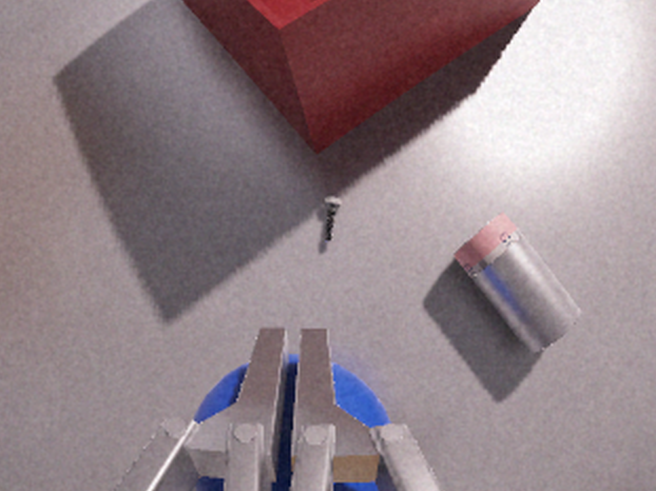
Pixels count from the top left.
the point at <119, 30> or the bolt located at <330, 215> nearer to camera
The bolt located at <330, 215>.
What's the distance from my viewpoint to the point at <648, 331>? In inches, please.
5.8 inches.
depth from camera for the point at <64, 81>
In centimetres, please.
21.3 centimetres.
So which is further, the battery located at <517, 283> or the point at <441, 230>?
The point at <441, 230>.
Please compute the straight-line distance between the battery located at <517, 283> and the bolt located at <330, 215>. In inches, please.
3.1 inches.
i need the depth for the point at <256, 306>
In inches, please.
6.6 inches.
